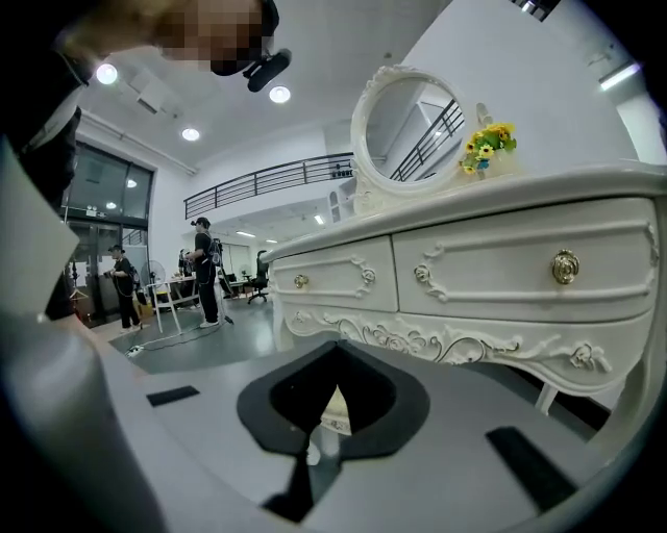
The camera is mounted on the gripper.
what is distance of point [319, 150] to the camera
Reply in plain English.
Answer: Looking through the camera, point [319, 150] is about 405.2 centimeters away.
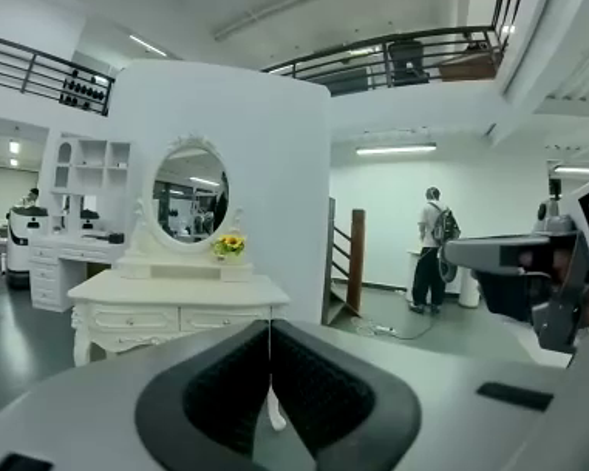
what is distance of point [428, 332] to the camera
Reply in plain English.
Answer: Looking through the camera, point [428, 332] is about 232.7 centimeters away.
